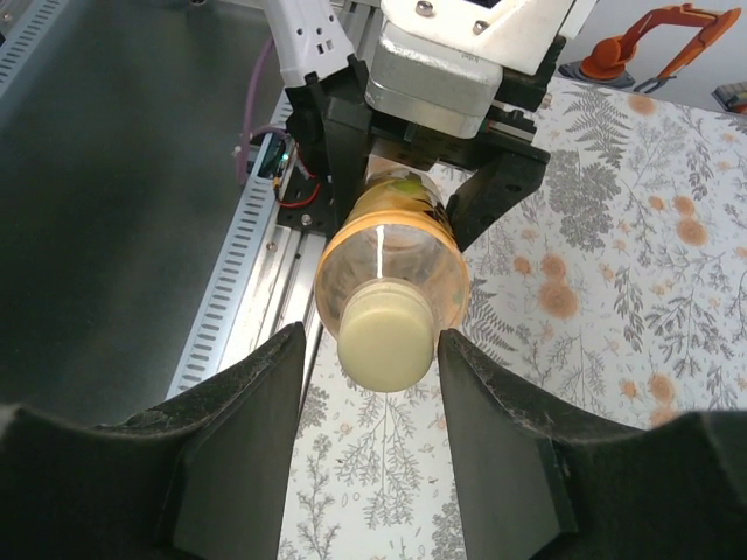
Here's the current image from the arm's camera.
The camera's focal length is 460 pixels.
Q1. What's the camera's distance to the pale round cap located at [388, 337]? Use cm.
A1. about 14.4 cm

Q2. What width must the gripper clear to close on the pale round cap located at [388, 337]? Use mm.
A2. about 30 mm

